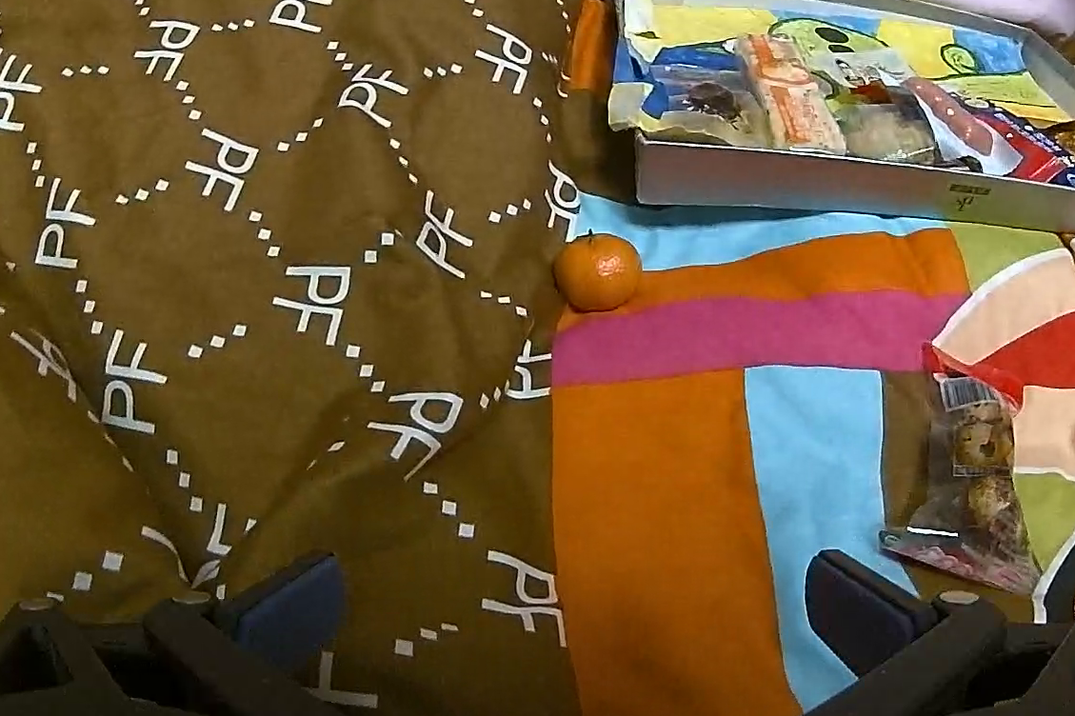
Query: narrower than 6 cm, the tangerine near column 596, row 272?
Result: yes
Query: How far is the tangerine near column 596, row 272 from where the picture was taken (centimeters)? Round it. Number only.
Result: 30
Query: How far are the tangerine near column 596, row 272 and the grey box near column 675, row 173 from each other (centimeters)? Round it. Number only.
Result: 6
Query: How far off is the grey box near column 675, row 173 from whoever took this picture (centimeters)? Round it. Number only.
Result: 32
